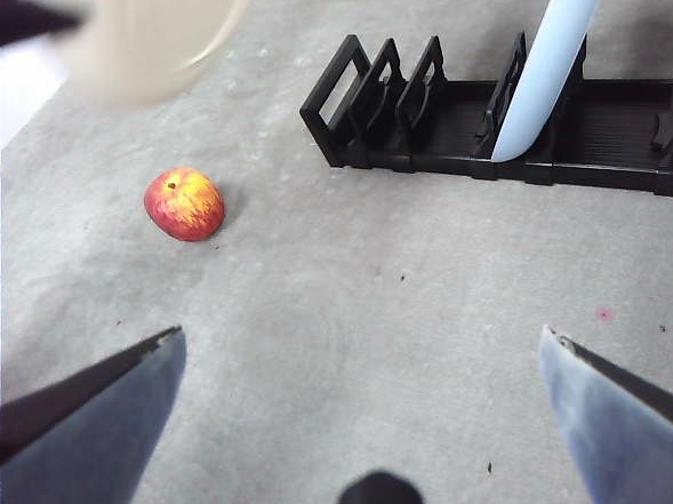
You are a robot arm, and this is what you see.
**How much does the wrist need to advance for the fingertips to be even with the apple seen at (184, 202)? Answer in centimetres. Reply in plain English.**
Along where the gripper points, the separation between its tips and the apple seen at (184, 202) is 37cm.

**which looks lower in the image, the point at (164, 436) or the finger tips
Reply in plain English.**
The point at (164, 436) is lower in the image.

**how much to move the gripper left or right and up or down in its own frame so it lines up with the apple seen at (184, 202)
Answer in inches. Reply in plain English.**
To center the apple seen at (184, 202) on the tool axis, the gripper moves 7in left and 3in down.

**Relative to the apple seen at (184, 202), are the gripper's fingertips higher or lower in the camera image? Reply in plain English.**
In the camera image, the gripper's fingertips appear lower than the apple seen at (184, 202).

